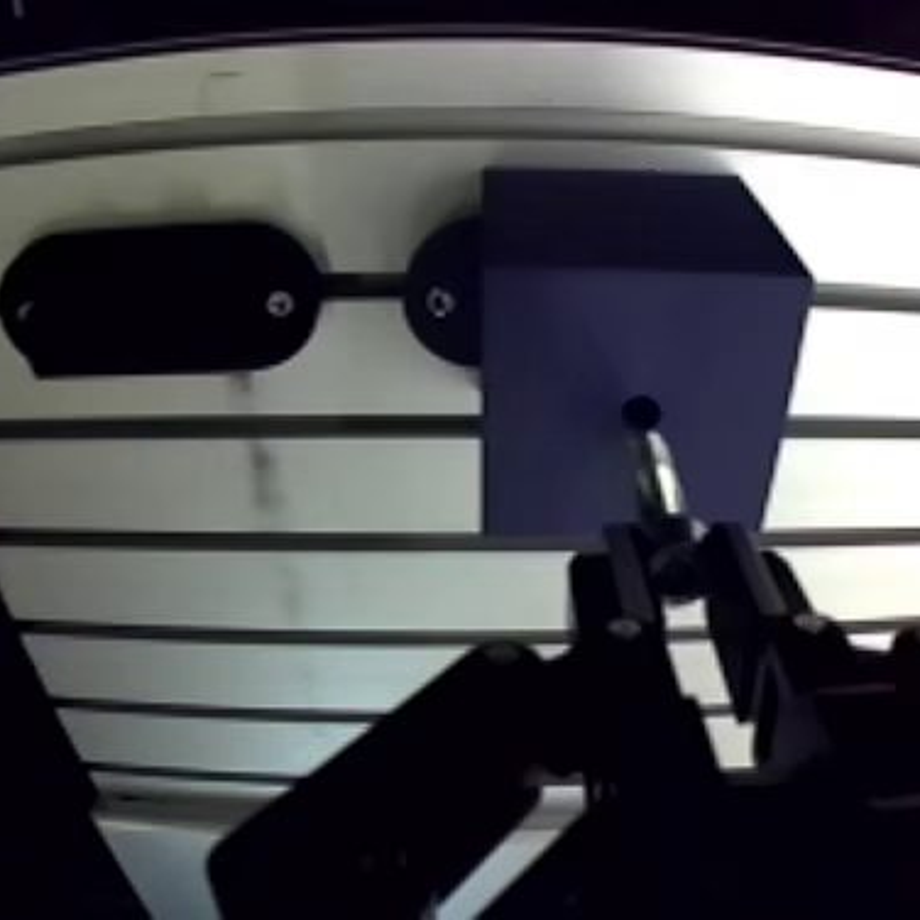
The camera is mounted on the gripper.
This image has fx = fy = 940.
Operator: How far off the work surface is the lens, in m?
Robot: The lens's height over the work surface is 0.25 metres.
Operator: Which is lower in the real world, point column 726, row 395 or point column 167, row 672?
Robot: The one that's lower is point column 167, row 672.
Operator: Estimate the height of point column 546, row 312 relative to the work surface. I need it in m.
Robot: Point column 546, row 312 is 0.07 metres above the work surface.
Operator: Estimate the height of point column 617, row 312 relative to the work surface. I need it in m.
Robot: Point column 617, row 312 is 0.07 metres above the work surface.
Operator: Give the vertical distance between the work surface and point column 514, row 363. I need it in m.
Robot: Measured up from the work surface, point column 514, row 363 is at 0.07 metres.
